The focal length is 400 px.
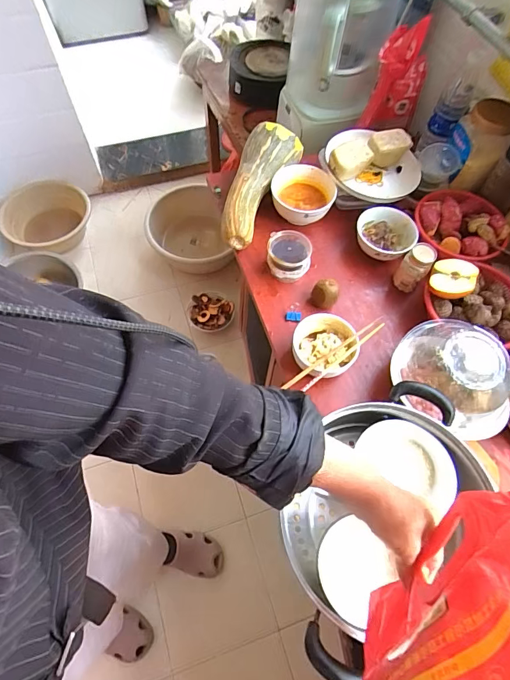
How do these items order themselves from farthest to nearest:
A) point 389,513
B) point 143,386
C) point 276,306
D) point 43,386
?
1. point 276,306
2. point 389,513
3. point 143,386
4. point 43,386

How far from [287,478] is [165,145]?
1789mm

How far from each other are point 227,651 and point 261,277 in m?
0.983

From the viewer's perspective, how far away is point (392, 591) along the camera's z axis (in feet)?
1.365

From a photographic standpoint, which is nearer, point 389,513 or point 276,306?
point 389,513

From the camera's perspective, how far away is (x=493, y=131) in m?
0.754

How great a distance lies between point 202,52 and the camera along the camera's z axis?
5.786 feet

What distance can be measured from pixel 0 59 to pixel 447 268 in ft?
4.712

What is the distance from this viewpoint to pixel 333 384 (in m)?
0.665

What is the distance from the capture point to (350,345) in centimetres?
63.9

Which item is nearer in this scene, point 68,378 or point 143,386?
point 68,378

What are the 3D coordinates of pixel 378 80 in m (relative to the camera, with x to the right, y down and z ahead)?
(0.258, -0.542, 0.844)

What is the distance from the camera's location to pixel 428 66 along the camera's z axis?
2.638ft

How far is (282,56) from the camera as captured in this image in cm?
105.8

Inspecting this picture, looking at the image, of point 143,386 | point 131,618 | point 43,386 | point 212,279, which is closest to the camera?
point 43,386

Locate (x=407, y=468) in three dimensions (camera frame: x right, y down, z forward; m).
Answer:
(0.211, 0.177, 0.558)

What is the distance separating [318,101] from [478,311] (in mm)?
603

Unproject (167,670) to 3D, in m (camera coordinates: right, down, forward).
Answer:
(-0.225, 0.847, 1.035)

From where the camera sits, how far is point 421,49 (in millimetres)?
783

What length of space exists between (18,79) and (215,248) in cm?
82.6

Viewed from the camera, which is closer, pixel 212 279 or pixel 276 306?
pixel 276 306

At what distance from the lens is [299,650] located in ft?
3.454

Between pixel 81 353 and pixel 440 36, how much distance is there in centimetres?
90.5
